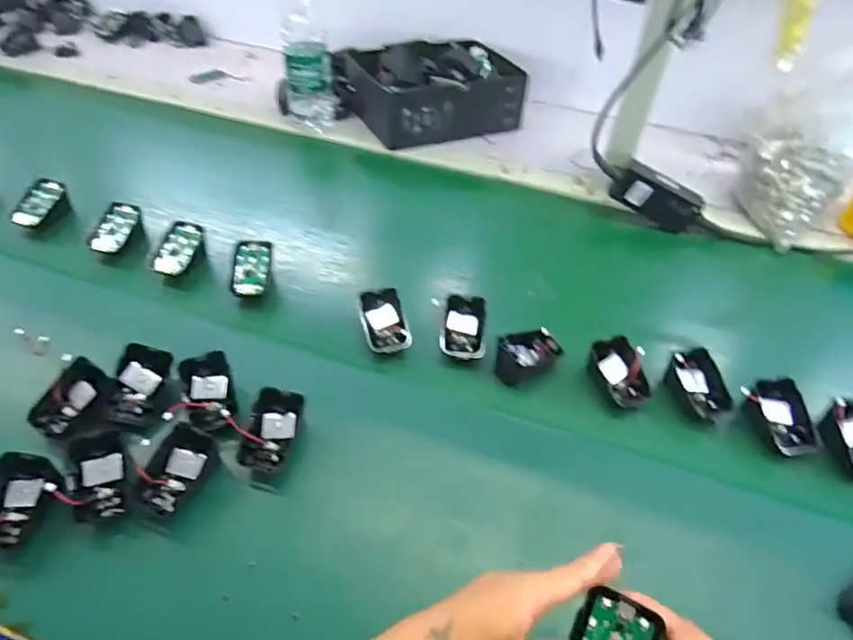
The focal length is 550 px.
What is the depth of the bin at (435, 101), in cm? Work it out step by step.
Opposite edges: (352, 102), (527, 80)
True span ~ 29.1 cm
Apparent span = sqrt((527 - 352)**2 + (102 - 80)**2) = 176 px
Distance from the camera = focal length * true span / apparent span = 550 * 29.1 / 176 = 90.9 cm
